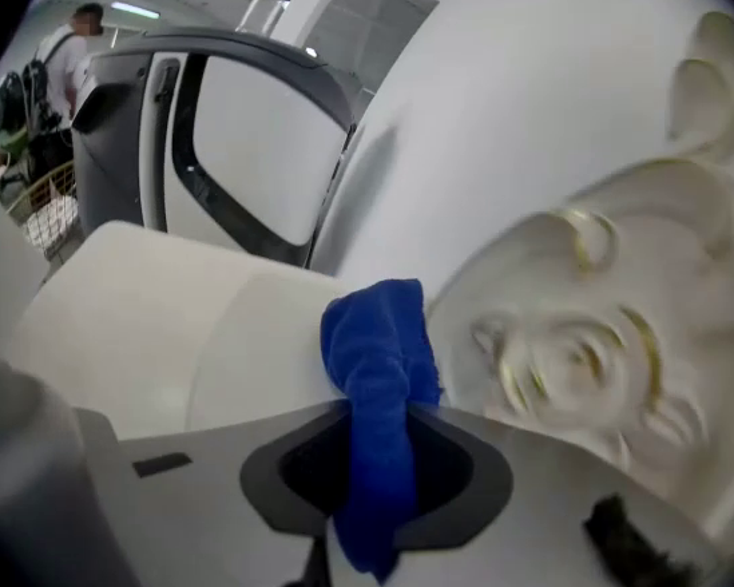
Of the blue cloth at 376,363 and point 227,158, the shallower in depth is the blue cloth at 376,363.
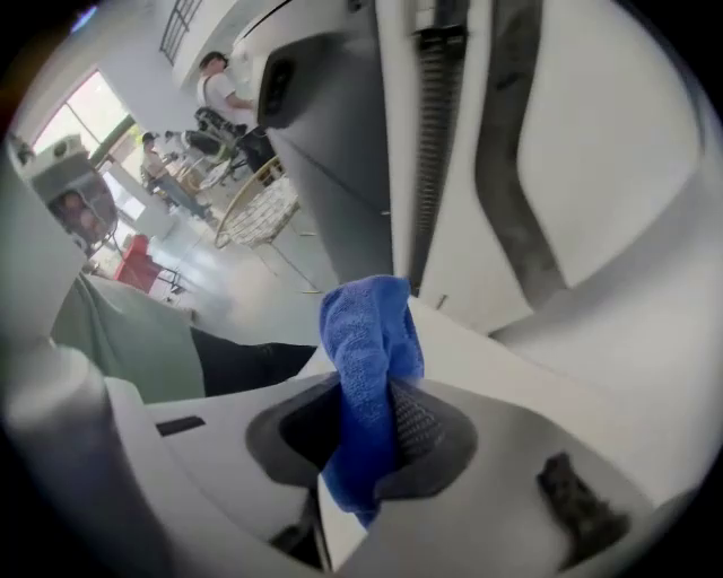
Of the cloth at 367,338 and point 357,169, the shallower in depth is the cloth at 367,338.
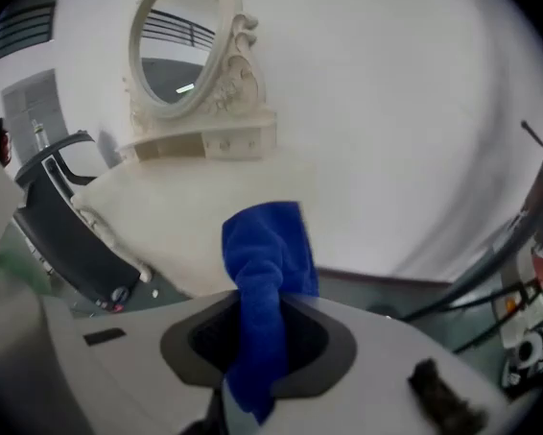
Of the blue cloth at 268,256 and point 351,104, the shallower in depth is the blue cloth at 268,256.
